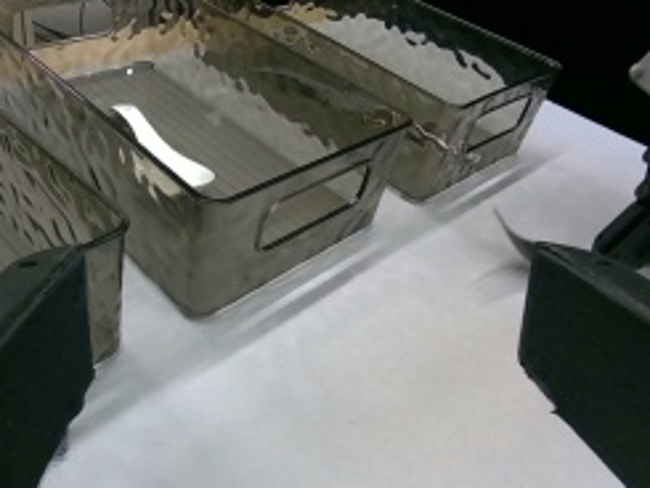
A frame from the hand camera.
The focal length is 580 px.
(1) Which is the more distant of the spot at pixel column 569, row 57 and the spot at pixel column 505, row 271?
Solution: the spot at pixel column 569, row 57
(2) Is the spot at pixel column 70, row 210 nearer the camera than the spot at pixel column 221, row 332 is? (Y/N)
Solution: Y
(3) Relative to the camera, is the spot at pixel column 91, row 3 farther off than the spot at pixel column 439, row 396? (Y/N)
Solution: Y
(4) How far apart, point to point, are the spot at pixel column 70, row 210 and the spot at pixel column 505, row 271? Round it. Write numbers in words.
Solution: ten inches
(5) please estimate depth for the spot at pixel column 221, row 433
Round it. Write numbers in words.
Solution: ten inches
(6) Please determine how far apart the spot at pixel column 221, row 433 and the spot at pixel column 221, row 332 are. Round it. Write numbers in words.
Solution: two inches
